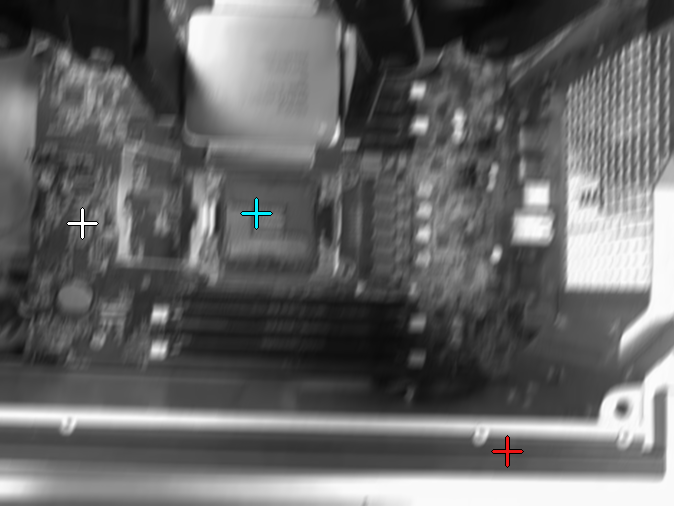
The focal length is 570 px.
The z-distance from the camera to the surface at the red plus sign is 195mm.
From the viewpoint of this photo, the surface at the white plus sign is 336mm away.
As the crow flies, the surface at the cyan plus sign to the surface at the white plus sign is 106mm.
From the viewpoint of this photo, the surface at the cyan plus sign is 344mm away.
